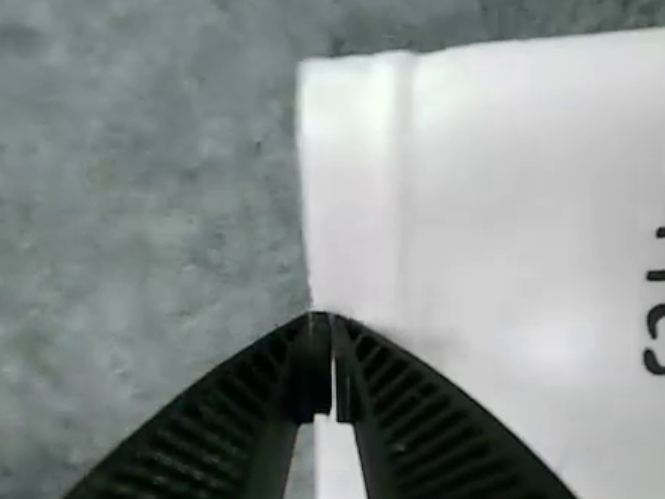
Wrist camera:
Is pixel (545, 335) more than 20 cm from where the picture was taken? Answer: No
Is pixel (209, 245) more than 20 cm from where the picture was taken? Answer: No
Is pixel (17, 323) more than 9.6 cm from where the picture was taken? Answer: Yes
